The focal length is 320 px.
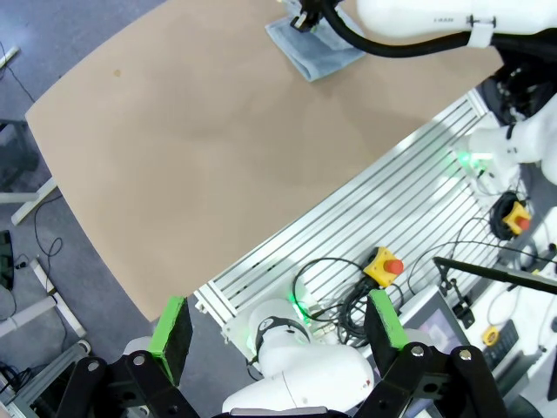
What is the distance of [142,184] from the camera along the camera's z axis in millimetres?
618

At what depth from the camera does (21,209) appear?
1343mm

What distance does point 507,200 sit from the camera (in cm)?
84.3

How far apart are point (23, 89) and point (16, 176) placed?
1.769ft

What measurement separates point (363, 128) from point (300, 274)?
0.389 m

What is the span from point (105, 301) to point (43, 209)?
0.616 meters

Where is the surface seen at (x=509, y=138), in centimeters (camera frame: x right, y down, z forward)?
(62.6, -20.8, 66.9)

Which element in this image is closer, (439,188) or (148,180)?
(148,180)

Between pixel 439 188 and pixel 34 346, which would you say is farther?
pixel 34 346

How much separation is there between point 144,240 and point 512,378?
4.129 ft

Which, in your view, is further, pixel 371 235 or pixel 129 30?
pixel 371 235

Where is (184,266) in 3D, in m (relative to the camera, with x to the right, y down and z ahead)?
(-0.191, 0.105, 0.635)

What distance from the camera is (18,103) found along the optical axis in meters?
1.348

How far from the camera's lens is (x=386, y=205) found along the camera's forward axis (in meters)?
0.819

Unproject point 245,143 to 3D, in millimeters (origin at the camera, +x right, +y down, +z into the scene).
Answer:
(-63, -150, 637)

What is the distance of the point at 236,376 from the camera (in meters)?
1.577

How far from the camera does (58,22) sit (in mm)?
1338

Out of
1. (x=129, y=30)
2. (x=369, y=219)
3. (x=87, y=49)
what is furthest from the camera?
(x=87, y=49)

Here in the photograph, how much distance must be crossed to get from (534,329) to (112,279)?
1.944 m

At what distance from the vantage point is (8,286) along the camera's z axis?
135.1cm

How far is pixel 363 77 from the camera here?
2.150ft

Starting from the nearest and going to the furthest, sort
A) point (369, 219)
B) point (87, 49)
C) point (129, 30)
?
point (129, 30), point (369, 219), point (87, 49)

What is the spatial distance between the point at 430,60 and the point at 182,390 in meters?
1.872
